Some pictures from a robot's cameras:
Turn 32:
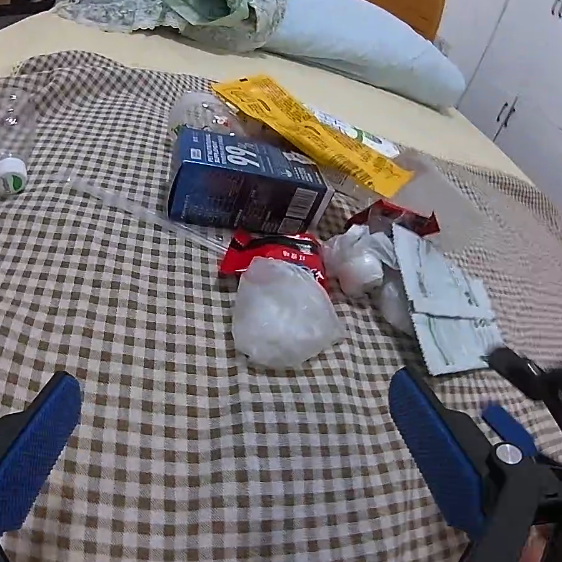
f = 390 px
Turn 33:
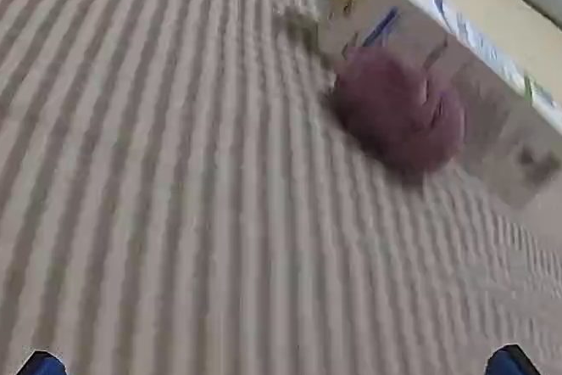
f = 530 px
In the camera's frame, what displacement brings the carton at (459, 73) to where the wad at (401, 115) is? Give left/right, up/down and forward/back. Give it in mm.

50 to the left / 37 down / 43 back

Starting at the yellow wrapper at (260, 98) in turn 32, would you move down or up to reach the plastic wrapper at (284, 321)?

down

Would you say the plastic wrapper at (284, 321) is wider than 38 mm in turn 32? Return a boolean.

True

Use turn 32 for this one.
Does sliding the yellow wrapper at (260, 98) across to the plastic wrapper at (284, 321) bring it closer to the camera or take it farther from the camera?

closer

